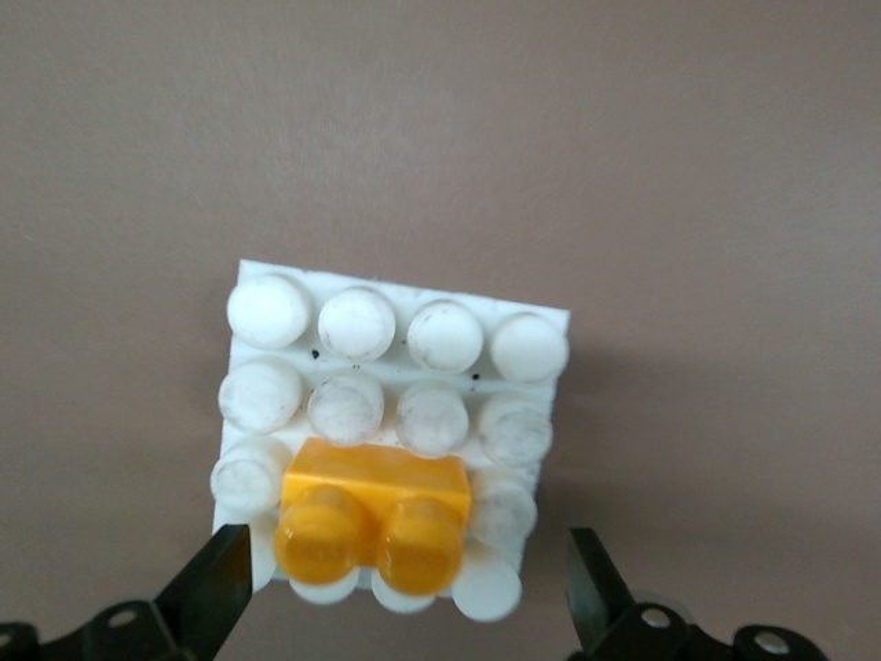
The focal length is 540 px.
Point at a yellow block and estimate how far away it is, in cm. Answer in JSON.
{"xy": [383, 508], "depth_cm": 17.3}
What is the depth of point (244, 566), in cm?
14.6
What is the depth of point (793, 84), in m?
0.206
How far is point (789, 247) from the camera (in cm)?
21.5
